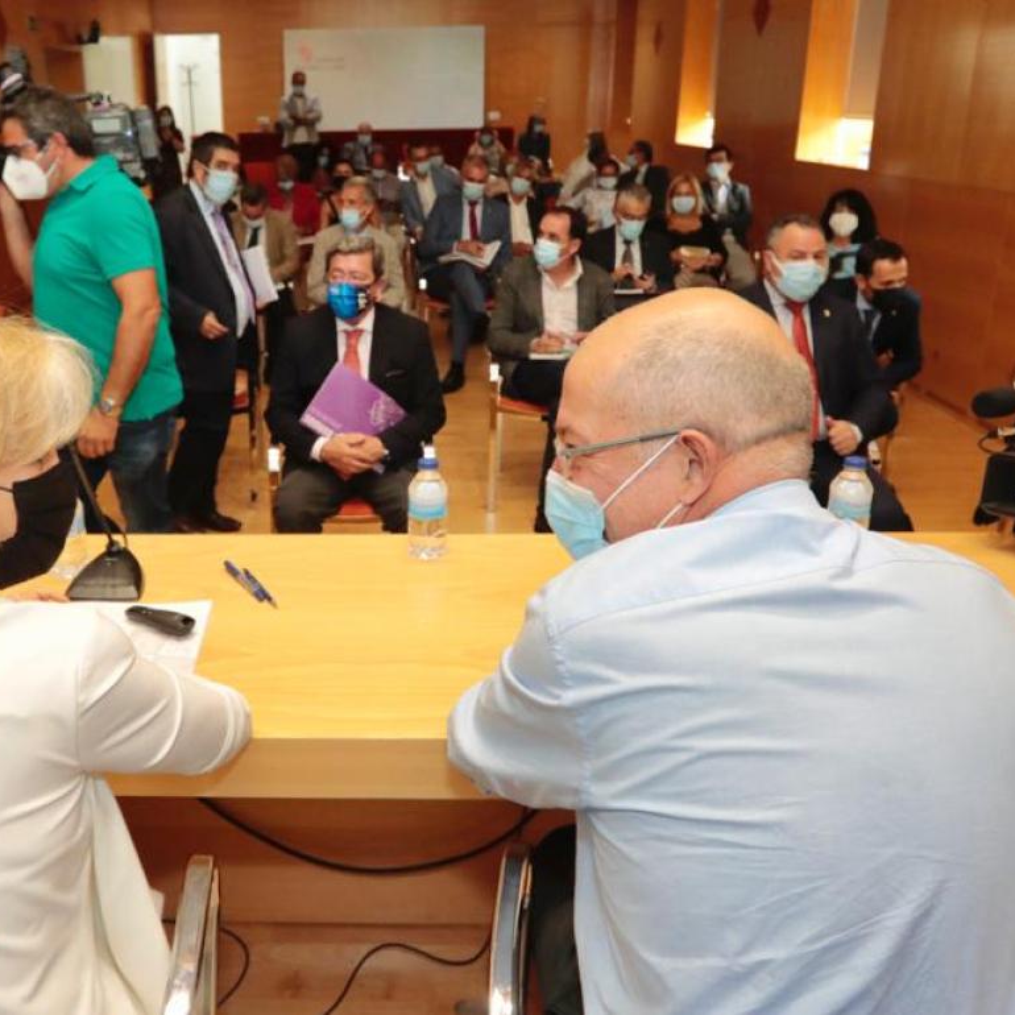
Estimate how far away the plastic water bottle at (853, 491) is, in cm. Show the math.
Edge pixels: (858, 455), (847, 521)
True size across the line of sight ≈ 13.3 cm
Size in the image = √((858 - 847)² + (521 - 455)²) = 67 px
Focal length ≈ 1130 px
Depth = focal length · true size / size in the image = 1130 · 13.3 / 67 = 224.3 cm
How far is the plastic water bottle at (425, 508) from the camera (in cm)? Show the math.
Edge pixels: (428, 444), (427, 559)
True size across the line of sight ≈ 22.0 cm
Size in the image = √((428 - 427)² + (559 - 444)²) = 115 px
Depth = focal length · true size / size in the image = 1130 · 22.0 / 115 = 216.2 cm
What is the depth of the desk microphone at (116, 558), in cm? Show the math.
Edge pixels: (73, 448), (70, 601)
True size across the line of sight ≈ 26.9 cm
Size in the image = √((73 - 70)² + (601 - 448)²) = 153 px
Depth = focal length · true size / size in the image = 1130 · 26.9 / 153 = 198.7 cm
